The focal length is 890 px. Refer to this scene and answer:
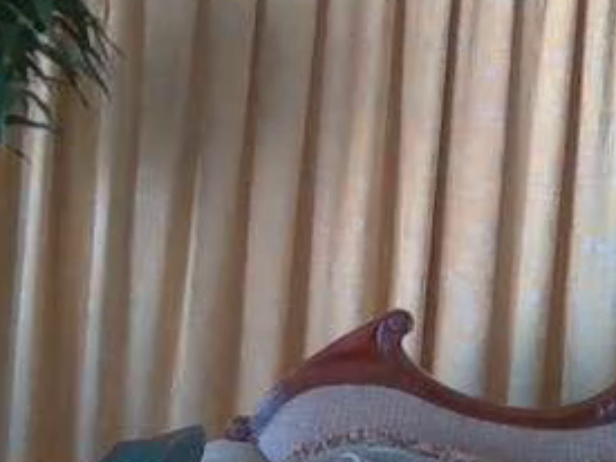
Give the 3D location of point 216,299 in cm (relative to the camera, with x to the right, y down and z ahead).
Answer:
(-25.2, 19.0, 248.2)

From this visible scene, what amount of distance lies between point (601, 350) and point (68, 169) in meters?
1.543

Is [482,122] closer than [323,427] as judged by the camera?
No

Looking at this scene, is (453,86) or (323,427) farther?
(453,86)

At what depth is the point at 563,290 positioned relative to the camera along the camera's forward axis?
235.4 cm

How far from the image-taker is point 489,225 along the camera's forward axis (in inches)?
92.32

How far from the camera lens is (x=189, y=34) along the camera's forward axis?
8.073 feet

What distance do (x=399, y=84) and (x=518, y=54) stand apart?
0.329 metres

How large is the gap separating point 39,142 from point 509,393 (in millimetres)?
1453

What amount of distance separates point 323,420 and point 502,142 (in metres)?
0.980

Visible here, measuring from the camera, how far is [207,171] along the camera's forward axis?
246.8 centimetres

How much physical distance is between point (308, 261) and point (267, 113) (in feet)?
1.384

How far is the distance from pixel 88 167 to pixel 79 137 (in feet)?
0.281

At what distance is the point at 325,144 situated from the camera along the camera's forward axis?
2.429 metres

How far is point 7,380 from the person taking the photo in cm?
251.1

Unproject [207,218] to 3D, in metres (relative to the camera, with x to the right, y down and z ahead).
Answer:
(-0.275, -0.034, 2.476)

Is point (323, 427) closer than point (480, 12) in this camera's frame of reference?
Yes

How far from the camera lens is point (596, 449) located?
1.703 m

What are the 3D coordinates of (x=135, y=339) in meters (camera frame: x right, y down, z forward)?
(-0.476, 0.303, 2.493)

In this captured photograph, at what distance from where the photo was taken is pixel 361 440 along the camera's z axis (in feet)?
5.408

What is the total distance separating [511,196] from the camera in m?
2.356
